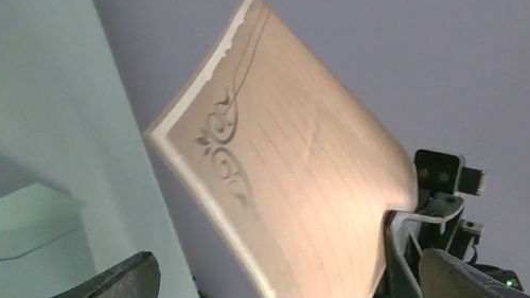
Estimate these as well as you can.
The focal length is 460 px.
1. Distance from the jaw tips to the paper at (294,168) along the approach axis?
The remaining forward travel before the fingers are even with the paper at (294,168) is 7.7 cm.
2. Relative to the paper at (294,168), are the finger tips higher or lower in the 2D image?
The finger tips are lower in the 2D image.
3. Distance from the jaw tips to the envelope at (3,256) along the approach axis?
The remaining forward travel before the fingers are even with the envelope at (3,256) is 16.5 cm.
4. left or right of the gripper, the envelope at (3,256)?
To reach the envelope at (3,256), the hand has to go left.
